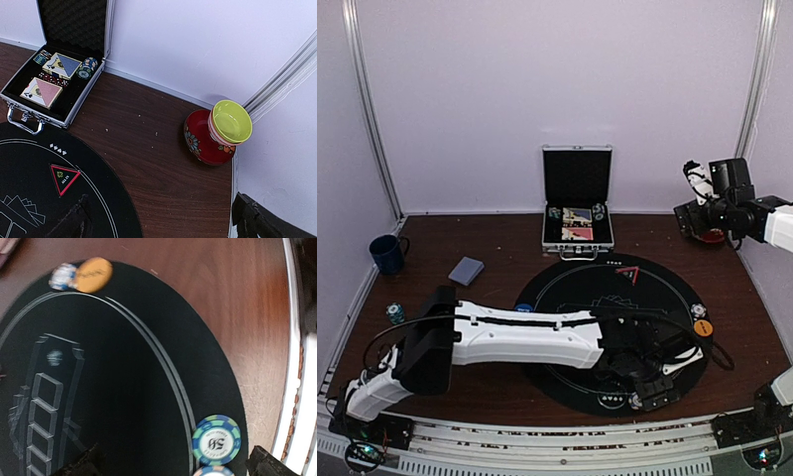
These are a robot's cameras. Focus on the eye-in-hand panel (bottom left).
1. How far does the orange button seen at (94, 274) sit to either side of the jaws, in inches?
left by 3.8
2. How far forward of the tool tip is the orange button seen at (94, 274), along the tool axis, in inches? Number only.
5.6
